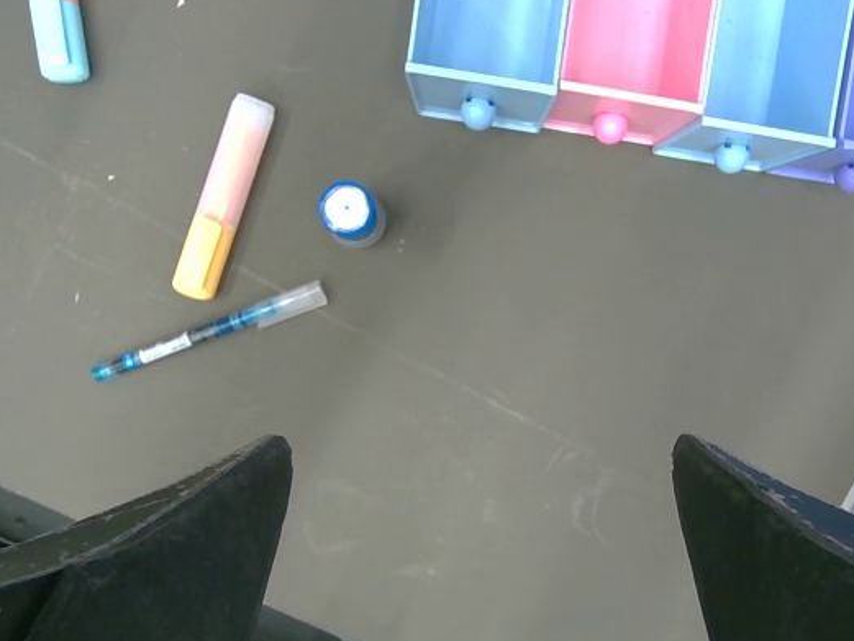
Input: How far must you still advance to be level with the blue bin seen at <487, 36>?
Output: 11.9 in.
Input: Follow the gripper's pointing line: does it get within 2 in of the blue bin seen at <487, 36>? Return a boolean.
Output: True
